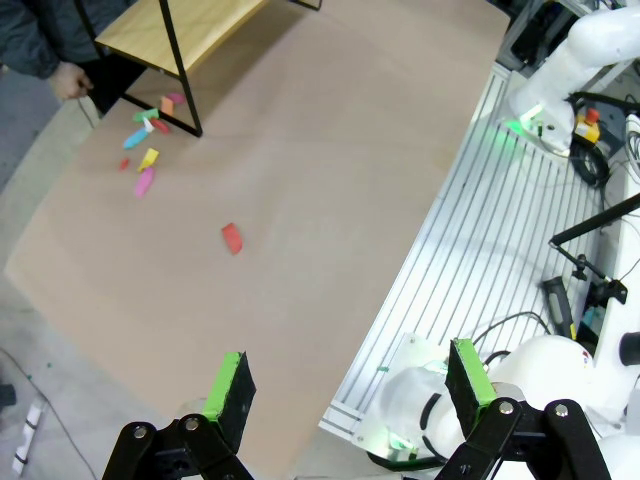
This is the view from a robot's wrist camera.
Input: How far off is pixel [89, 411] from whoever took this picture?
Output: 1175 millimeters
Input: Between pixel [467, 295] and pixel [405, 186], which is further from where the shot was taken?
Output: pixel [467, 295]
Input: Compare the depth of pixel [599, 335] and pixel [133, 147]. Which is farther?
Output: pixel [599, 335]
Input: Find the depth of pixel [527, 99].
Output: 789 millimeters
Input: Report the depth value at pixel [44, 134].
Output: 1400 millimeters
